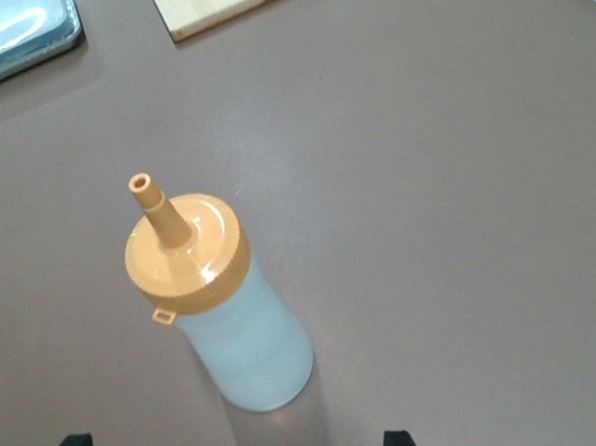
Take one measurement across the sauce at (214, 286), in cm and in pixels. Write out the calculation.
Real size ≈ 5.2 cm
Opposite edges: (157, 321), (256, 262)
Apparent size = √((256 - 157)² + (321 - 262)²) = 115 px
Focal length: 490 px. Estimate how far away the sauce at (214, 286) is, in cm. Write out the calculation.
Depth = focal length × real size / apparent size = 490 × 5.2 / 115 = 22.2 cm
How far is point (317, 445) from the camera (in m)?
0.31
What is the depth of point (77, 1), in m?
0.66
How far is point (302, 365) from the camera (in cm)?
31.6
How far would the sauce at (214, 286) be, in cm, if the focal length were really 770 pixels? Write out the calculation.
Depth = focal length × real size / apparent size = 770 × 5.2 / 115 = 34.8 cm
